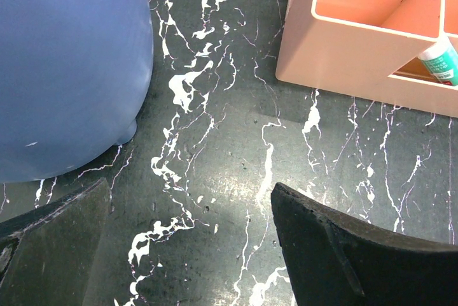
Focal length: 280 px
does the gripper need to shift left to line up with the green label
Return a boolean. False
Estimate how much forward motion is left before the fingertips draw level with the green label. About 0.105 m.
